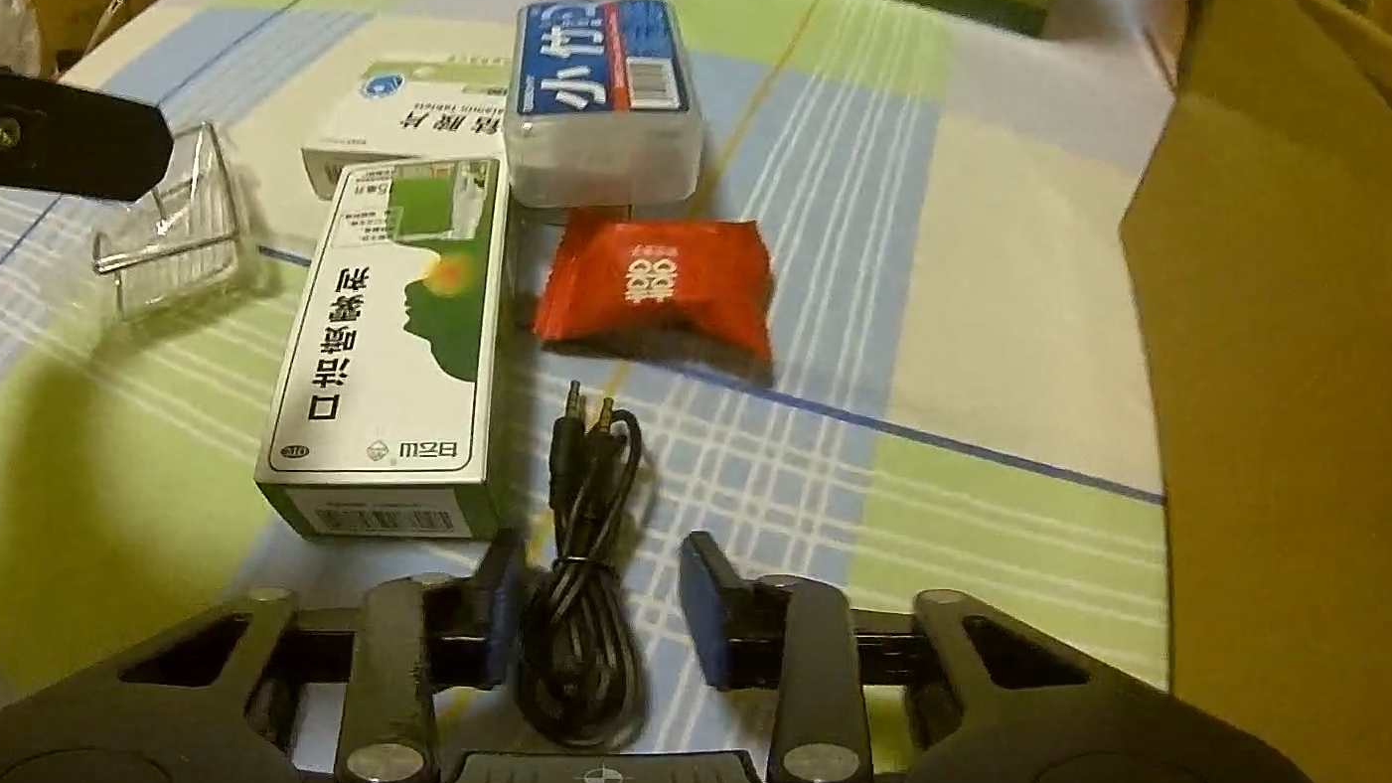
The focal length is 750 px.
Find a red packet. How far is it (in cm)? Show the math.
Pixel: (617, 277)
Edges: (550, 272), (768, 292)
Apparent size = √((768 - 550)² + (292 - 272)²) = 219 px
Physical size ≈ 6.5 cm
Depth = focal length · physical size / apparent size = 750 · 6.5 / 219 = 22.3 cm
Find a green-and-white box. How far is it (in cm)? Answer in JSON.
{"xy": [381, 425], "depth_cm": 16.6}
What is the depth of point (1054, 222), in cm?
24.7
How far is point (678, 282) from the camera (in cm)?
20.1
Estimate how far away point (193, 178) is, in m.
0.240
